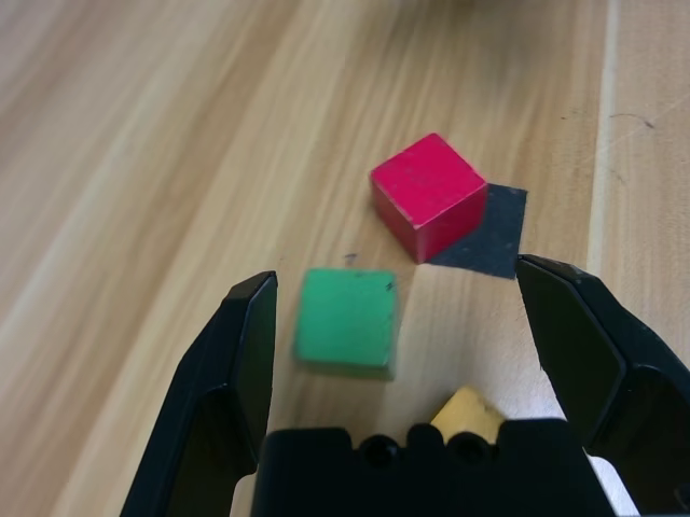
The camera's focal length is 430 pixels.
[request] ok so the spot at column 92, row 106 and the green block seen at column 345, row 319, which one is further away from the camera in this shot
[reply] spot at column 92, row 106
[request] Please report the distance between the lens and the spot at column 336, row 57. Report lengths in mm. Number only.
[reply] 293
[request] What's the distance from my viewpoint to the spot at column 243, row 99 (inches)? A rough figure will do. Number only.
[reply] 11
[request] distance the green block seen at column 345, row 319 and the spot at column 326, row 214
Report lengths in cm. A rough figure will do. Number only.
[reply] 8
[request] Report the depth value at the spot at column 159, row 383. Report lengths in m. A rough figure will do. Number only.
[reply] 0.21
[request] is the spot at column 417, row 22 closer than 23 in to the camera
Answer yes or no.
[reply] yes
